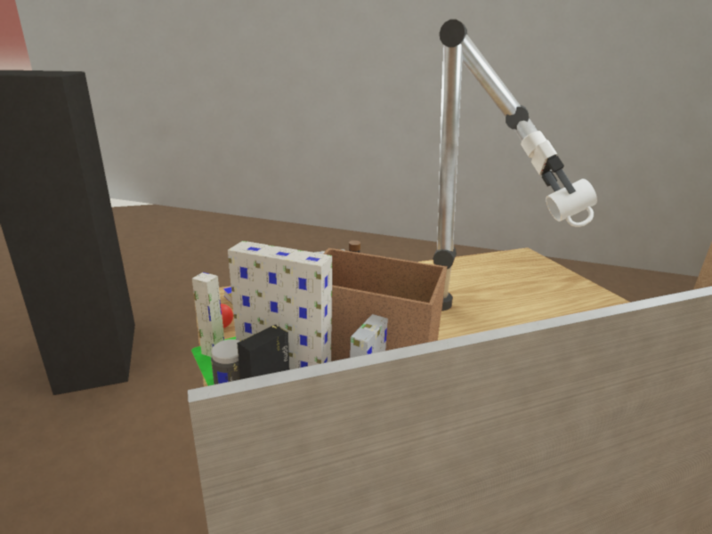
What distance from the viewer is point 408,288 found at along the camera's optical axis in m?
1.113

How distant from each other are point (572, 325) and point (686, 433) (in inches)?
20.08

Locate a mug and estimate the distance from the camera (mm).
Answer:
(572, 202), 1087 mm

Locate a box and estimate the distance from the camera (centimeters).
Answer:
(208, 311), 102.4 centimeters

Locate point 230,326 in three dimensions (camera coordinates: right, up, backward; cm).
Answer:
(-33.7, -15.8, -120.8)

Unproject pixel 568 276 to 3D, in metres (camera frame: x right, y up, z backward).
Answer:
(0.737, -0.032, -1.568)

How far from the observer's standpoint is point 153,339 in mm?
2680

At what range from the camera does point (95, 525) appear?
161.3 cm

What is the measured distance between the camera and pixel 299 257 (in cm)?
86.5

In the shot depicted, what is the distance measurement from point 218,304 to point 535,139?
88.3cm

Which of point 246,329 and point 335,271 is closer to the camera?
point 246,329

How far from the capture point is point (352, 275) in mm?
1149

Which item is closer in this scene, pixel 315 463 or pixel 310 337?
pixel 315 463

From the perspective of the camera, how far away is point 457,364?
58.6 centimetres

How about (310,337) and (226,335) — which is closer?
(310,337)

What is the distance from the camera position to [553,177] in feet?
3.867

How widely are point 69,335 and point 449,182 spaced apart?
192.7 centimetres

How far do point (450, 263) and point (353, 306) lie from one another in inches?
16.23

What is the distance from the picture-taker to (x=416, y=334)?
0.930 m
